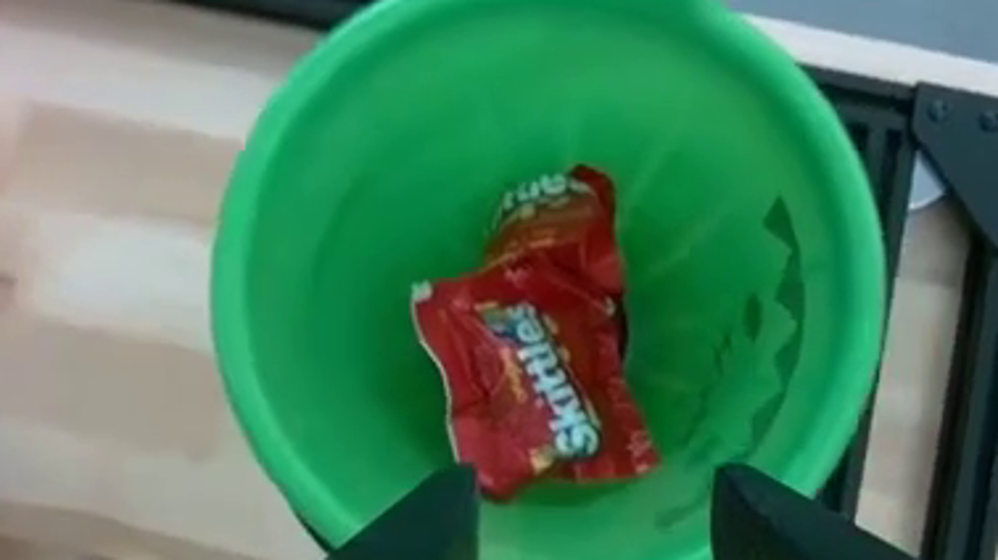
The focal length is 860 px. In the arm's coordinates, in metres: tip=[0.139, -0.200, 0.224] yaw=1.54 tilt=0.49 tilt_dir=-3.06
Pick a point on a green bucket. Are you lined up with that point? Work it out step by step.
Green bucket: at (291, 268)
Spot straight below the gripper: (599, 489)
Error right in the image ≈ -0.085 m
Error up in the image ≈ 0.061 m
Image right, in the arm's axes = (cos(yaw), sin(yaw)) = (cos(1.54), sin(1.54)) = (0.031, 1.000)
Image up, in the arm's axes = (-sin(yaw), cos(yaw)) = (-1.000, 0.031)
Move = error right · image right + error up · image up = -0.085 · (0.031, 1.000) + 0.061 · (-1.000, 0.031) = (-0.064, -0.083) m
New position = tip + move = (0.139, -0.200) + (-0.064, -0.083) = (0.075, -0.283) m
Distance to move = √((-0.064)² + (-0.083)²) = 0.105 m
Lined up (within 0.02 m)? 0.105 ≥ 0.02, so no
